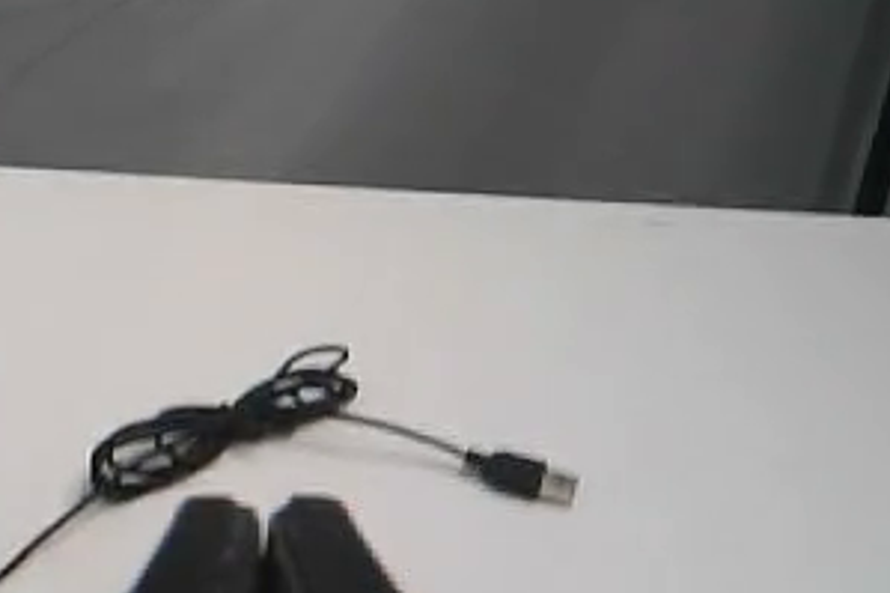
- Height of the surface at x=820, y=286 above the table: 0 millimeters
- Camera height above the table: 366 millimeters
